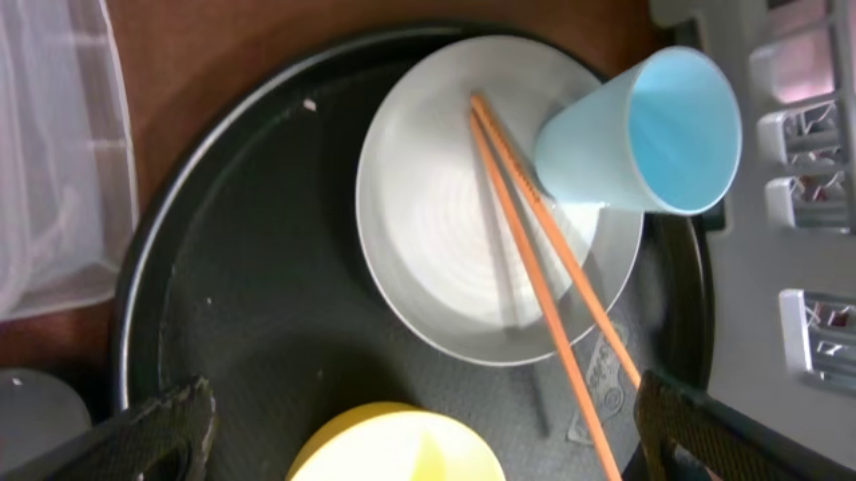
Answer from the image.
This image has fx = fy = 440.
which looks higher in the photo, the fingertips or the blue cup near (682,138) The blue cup near (682,138)
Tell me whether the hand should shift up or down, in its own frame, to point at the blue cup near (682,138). Up
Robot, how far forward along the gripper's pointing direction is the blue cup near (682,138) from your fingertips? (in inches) Roughly 6.1 inches
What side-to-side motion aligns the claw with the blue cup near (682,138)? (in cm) Right by 13.3 centimeters
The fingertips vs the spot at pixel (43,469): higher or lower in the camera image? Higher
